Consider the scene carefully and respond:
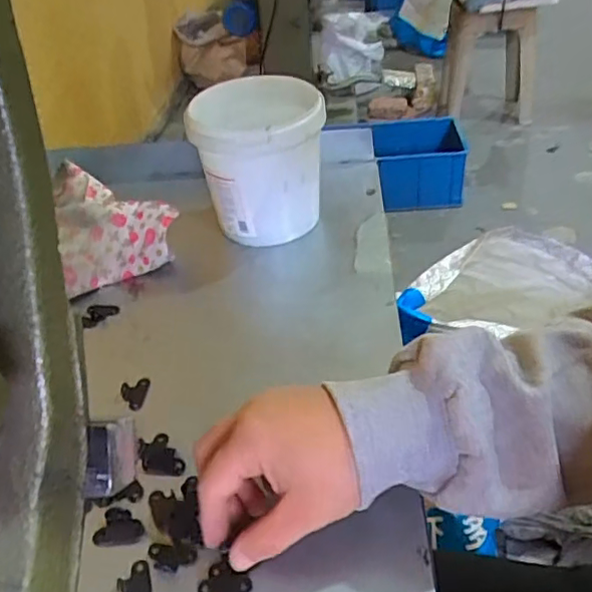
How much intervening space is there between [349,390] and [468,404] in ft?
0.206

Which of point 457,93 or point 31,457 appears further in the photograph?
point 457,93

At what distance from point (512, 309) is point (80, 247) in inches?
30.58

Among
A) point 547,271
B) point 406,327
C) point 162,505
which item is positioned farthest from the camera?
point 547,271

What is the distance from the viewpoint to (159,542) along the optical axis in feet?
1.172

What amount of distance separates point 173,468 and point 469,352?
202mm

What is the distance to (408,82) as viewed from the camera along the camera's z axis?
2757 millimetres

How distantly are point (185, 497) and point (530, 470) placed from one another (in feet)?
0.667

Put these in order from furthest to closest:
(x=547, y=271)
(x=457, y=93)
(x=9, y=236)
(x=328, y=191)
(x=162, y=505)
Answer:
(x=457, y=93) → (x=547, y=271) → (x=328, y=191) → (x=162, y=505) → (x=9, y=236)

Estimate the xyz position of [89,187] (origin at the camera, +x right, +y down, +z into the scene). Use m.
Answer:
(-0.209, -0.111, 0.614)

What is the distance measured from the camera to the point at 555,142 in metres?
2.437

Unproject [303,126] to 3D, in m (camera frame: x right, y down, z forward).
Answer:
(0.006, -0.141, 0.504)

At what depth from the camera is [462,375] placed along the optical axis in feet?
1.027

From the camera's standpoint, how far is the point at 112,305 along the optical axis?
0.532 meters

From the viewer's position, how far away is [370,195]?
0.636 metres

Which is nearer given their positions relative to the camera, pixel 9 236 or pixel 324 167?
pixel 9 236

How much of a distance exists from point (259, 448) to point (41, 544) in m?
0.158

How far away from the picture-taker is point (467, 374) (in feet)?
1.030

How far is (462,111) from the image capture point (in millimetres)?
2570

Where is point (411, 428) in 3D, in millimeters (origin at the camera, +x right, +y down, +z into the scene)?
(60, 68, 310)

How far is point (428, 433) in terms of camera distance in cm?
31.1

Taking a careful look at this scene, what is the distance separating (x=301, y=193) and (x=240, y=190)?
0.057m

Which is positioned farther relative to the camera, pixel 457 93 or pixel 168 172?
pixel 457 93
